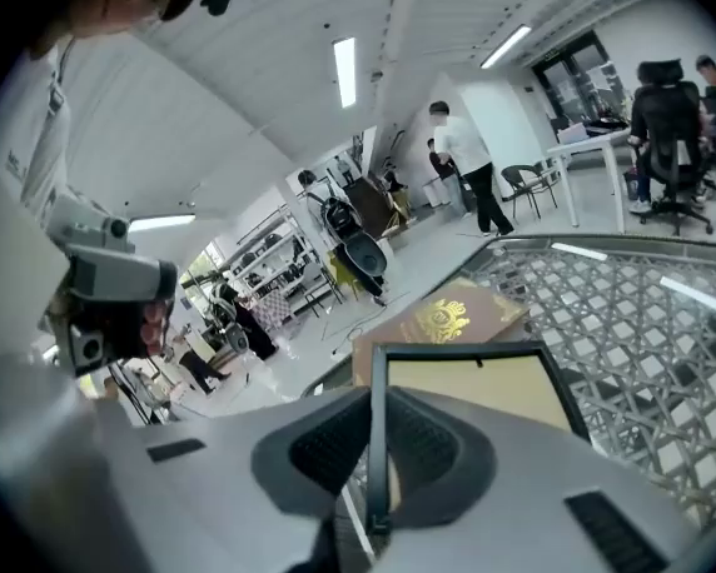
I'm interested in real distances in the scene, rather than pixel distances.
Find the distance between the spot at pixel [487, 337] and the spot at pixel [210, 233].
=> 5.38 m
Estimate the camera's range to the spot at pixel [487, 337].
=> 0.16 m
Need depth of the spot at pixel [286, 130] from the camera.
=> 2.60 m
